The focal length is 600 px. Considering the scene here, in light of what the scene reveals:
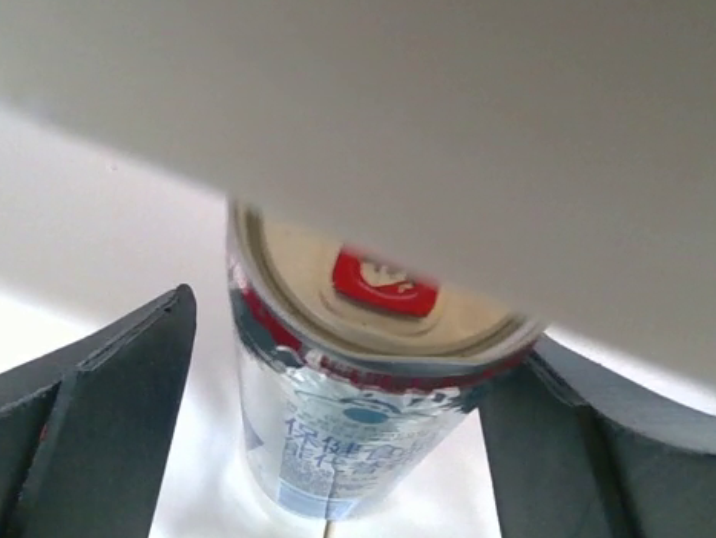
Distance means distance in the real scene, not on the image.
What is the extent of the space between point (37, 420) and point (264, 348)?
37 mm

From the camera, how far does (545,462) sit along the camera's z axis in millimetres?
94

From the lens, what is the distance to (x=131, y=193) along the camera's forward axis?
0.23 m

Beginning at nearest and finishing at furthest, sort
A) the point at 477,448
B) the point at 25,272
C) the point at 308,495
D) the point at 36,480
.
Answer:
1. the point at 36,480
2. the point at 308,495
3. the point at 25,272
4. the point at 477,448

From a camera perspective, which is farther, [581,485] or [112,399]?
[112,399]

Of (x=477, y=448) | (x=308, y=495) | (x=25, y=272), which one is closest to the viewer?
(x=308, y=495)

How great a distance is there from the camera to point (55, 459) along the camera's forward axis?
84mm

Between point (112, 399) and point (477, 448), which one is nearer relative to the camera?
point (112, 399)

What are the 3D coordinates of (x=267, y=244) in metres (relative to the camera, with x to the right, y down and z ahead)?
(-0.015, -0.004, 0.100)

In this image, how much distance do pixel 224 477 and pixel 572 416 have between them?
13.7 cm

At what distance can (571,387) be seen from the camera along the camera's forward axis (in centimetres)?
8.9

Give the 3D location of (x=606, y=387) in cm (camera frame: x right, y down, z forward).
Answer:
(3.7, 1.7, 9.0)

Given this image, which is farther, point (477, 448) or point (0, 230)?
point (477, 448)

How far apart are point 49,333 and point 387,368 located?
14.4 centimetres

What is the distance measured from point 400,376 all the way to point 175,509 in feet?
0.39

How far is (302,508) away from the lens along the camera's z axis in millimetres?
177

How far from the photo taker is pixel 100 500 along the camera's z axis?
9.9 centimetres

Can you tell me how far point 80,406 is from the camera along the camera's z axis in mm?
90

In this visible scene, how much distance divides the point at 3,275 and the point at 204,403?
79mm

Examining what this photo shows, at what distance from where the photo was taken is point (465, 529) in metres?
0.21

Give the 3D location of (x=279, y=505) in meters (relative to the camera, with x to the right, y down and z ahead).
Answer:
(-0.024, 0.071, 0.185)

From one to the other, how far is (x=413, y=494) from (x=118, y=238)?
0.14m

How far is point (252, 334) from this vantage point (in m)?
0.10
